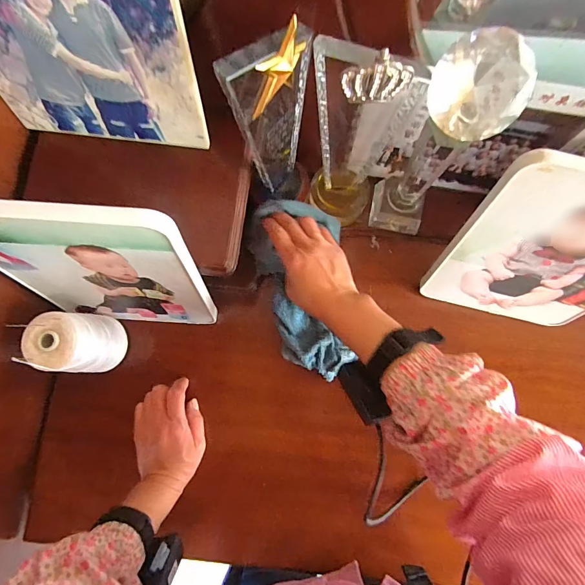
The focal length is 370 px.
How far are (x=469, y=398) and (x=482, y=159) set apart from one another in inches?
11.72

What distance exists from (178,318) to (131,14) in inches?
12.74

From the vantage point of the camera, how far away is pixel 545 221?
1.195 ft

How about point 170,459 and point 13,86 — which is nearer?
point 13,86

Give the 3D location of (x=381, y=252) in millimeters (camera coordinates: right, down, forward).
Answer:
(128, -58, 533)

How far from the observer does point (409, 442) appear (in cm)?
32.8

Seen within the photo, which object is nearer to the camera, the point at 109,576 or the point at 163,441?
the point at 109,576

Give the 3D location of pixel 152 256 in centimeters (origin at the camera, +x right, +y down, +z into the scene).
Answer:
(-12.6, -3.3, 33.4)

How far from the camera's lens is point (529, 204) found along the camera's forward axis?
33.9cm

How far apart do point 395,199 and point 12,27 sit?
0.41 meters

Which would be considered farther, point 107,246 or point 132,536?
point 132,536

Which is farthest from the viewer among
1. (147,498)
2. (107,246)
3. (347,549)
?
(347,549)

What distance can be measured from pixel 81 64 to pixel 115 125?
63mm

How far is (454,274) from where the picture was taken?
0.45 meters

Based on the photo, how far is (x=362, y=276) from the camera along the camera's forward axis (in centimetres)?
54.4

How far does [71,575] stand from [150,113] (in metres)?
0.42

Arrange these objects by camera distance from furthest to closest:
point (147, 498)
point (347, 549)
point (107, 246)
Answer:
point (347, 549), point (147, 498), point (107, 246)

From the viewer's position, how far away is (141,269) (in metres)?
0.36

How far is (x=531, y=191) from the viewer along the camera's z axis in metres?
0.33

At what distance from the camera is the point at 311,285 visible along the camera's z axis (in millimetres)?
408

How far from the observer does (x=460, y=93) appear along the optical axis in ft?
0.99

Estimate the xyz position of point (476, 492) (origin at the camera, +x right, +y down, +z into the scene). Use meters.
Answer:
(0.139, 0.151, 0.280)

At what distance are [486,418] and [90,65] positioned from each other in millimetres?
449
